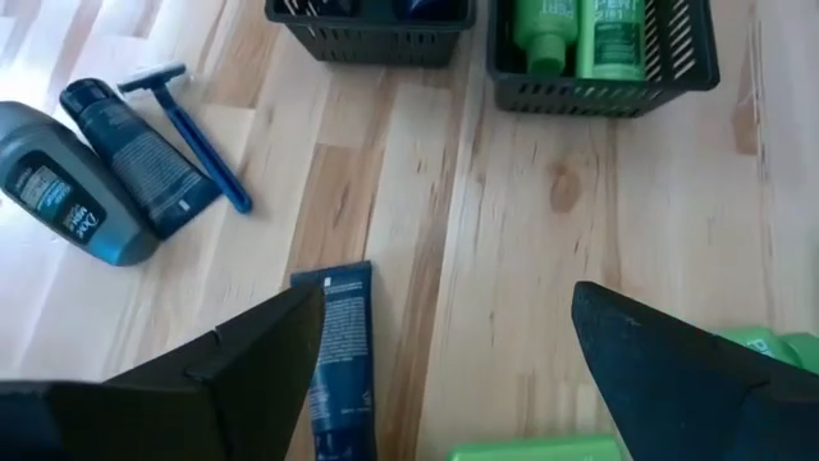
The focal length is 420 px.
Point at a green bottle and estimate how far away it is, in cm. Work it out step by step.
Pixel: (553, 26)
Edges: (515, 37), (576, 37)
Size in pixels = 576 - 515 = 61 px
Real size: about 3.6 cm
Distance from the camera = focal length * real size / size in pixels = 420 * 3.6 / 61 = 24.8 cm
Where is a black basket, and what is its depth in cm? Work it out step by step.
Pixel: (371, 37)
Edges: (293, 33), (460, 33)
Size in pixels = 460 - 293 = 167 px
Real size: about 9.4 cm
Distance from the camera = focal length * real size / size in pixels = 420 * 9.4 / 167 = 23.6 cm
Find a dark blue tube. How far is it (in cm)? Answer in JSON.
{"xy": [342, 409], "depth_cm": 19.2}
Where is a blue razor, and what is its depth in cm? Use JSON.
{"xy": [151, 78], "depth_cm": 25.5}
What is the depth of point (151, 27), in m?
0.287
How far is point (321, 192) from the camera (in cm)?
24.8
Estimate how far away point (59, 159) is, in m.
0.218
